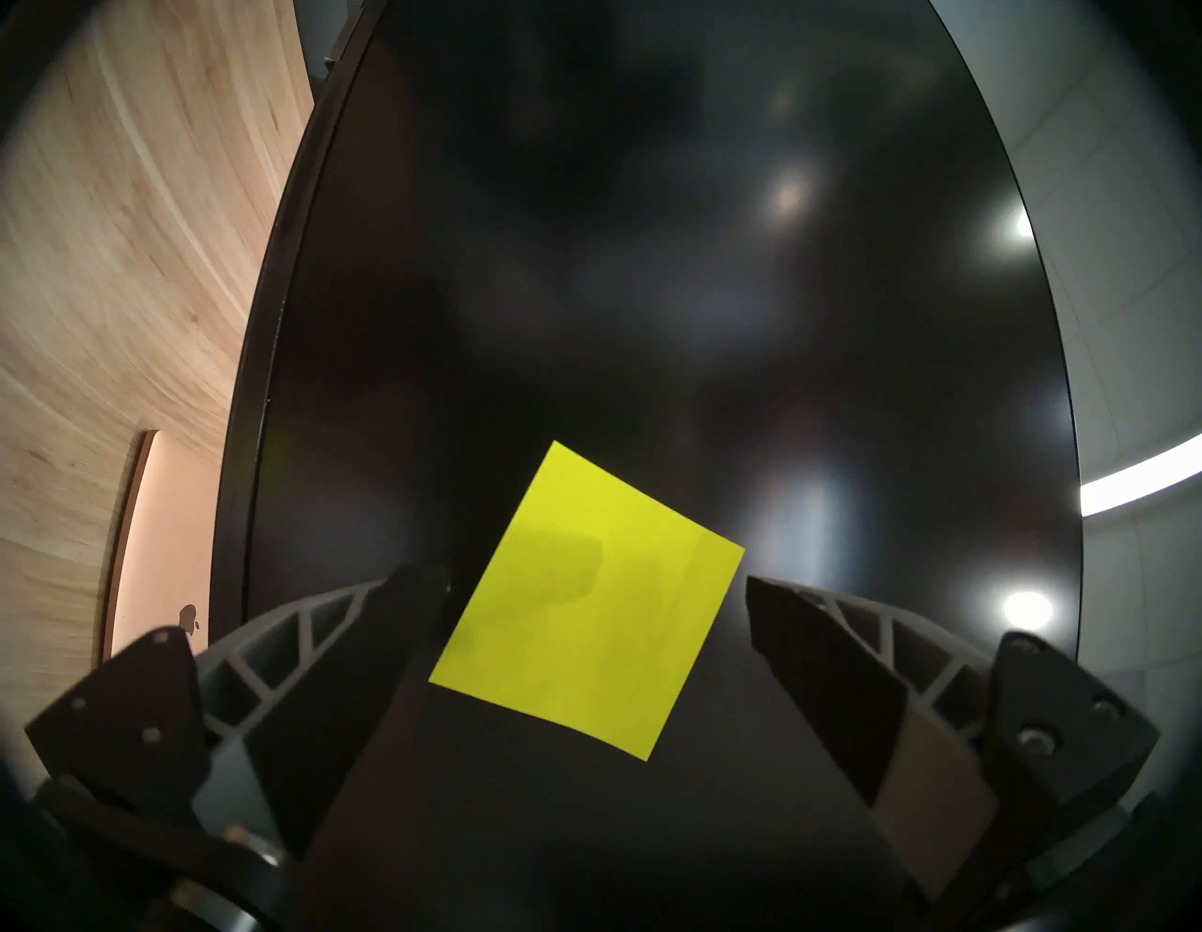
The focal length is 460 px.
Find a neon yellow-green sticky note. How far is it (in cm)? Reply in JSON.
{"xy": [588, 600], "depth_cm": 14.5}
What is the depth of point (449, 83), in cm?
17.1
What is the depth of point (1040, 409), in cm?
17.3
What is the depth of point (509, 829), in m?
0.132
